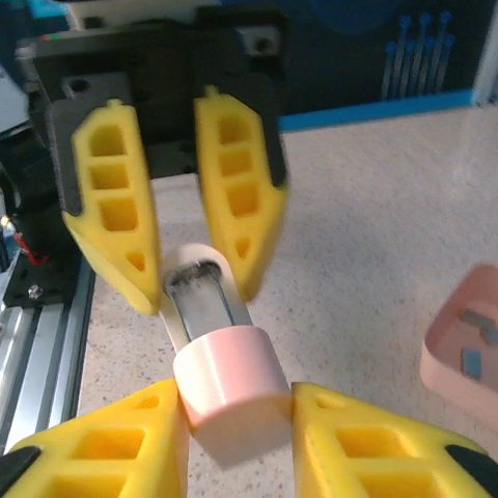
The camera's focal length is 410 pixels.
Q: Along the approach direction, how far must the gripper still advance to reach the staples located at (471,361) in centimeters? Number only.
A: 18.3
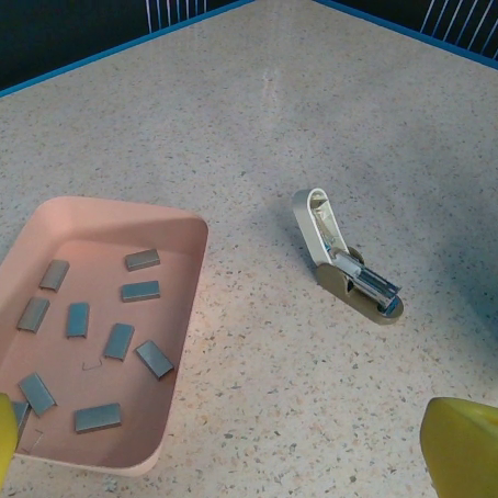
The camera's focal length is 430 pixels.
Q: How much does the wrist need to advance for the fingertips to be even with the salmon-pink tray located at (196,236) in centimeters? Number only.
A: 22.6
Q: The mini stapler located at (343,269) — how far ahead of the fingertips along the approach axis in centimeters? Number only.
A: 20.7
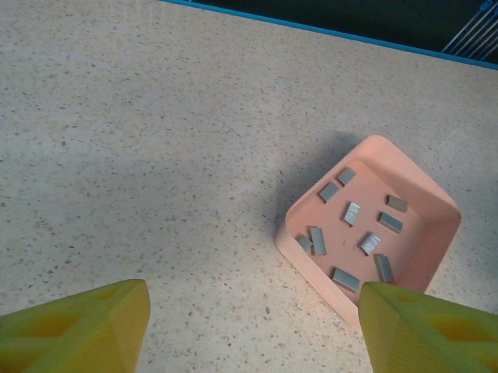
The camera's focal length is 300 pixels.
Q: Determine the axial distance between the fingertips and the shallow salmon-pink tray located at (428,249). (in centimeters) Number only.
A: 18.4
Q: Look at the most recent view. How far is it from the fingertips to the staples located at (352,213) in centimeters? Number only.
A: 25.6
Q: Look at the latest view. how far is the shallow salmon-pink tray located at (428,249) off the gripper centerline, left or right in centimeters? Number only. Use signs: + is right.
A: 18.2
